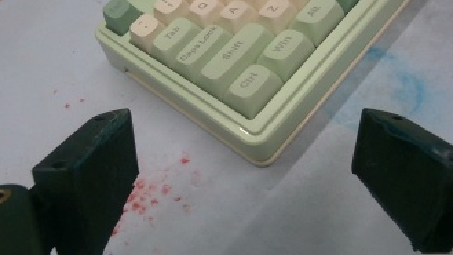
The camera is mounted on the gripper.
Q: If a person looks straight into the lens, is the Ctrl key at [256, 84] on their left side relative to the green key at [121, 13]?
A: yes
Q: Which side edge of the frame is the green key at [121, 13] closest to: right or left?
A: left
